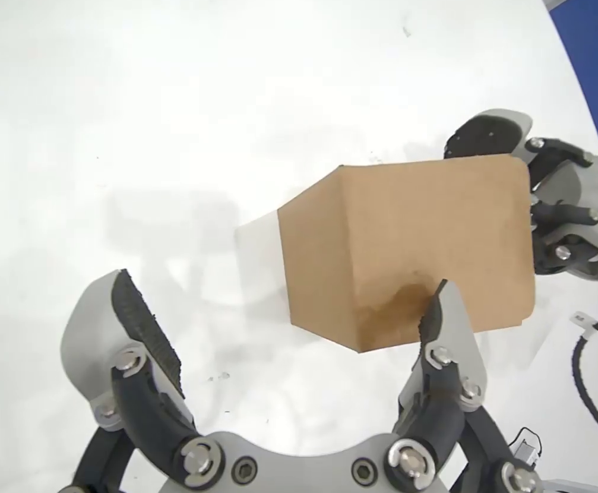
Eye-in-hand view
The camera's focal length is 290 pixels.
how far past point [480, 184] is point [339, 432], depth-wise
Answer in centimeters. 6.5 cm, approximately.
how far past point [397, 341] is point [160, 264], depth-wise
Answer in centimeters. 4.2 cm, approximately.
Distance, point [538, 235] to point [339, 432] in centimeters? Best guess: 18.4 cm.
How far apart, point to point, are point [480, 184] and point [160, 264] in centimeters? The distance is about 17.2 cm.
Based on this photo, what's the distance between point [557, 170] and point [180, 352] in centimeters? The distance is about 26.1 cm.
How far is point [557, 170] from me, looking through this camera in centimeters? Maybe 17.5 cm.
